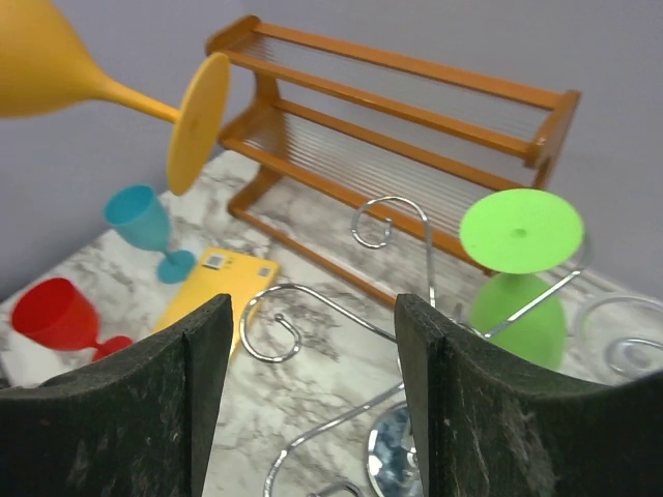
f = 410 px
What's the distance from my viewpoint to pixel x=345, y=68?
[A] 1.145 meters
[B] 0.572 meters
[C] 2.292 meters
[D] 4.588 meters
B
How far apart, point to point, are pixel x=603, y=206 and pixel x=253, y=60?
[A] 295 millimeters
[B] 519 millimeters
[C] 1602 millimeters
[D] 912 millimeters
B
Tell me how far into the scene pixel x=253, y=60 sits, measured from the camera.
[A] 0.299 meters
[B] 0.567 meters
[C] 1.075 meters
B
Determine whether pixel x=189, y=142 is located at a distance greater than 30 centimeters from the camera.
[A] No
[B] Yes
A
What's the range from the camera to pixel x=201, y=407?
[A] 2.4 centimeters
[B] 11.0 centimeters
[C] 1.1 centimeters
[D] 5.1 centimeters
B
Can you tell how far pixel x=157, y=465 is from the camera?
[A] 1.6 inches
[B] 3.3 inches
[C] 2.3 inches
B
